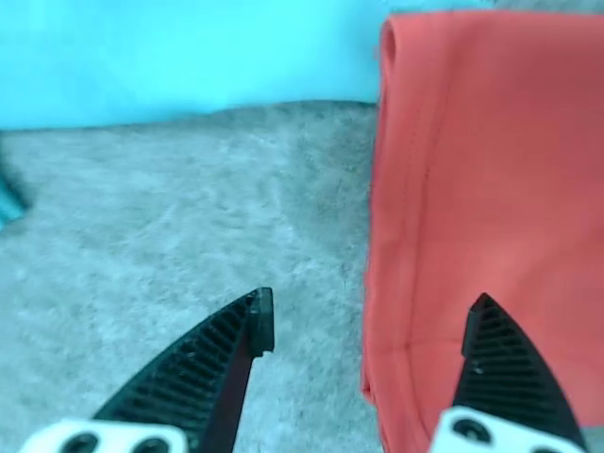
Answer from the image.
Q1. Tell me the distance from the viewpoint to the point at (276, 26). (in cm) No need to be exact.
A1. 11

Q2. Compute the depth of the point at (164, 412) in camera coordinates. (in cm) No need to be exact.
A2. 8

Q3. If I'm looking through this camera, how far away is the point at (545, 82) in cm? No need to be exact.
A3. 12

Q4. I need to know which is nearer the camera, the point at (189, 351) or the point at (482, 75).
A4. point at (189, 351)

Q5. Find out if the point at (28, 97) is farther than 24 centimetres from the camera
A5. No

